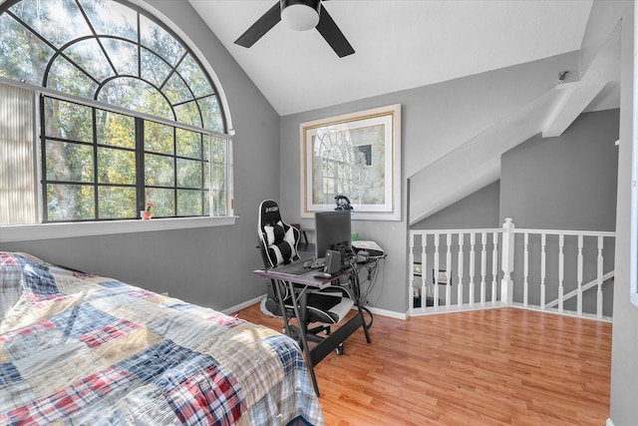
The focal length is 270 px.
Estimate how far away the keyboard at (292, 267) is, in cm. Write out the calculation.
Edges: (274, 271), (313, 261)
True size ~ 30.9 cm
Apparent size = sqrt((313 - 274)**2 + (271 - 261)**2) = 40 px
Distance from the camera = focal length * true size / apparent size = 270 * 30.9 / 40 = 208.6 cm
